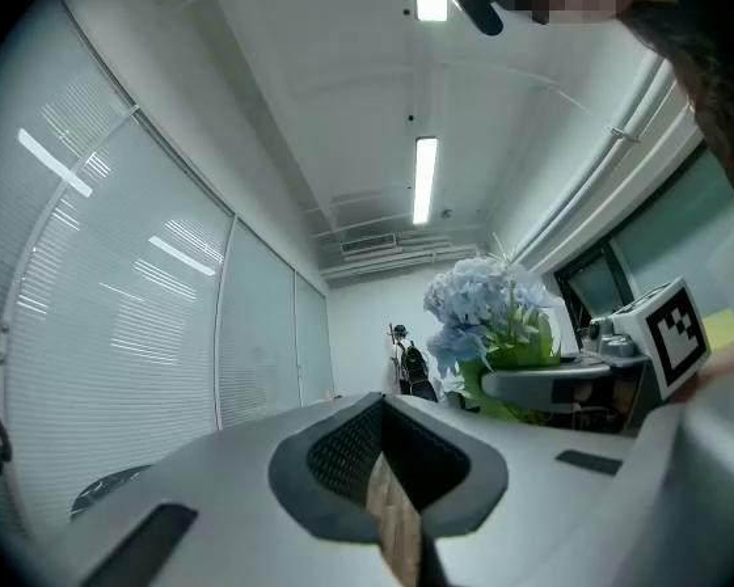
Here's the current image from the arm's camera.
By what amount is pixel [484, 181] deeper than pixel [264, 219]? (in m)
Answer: 0.56
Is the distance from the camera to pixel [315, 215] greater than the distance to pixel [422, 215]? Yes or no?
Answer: Yes.
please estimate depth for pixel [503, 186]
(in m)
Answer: 2.47
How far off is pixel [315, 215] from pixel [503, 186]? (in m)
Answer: 3.00
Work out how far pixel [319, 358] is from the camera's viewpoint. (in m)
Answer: 2.61
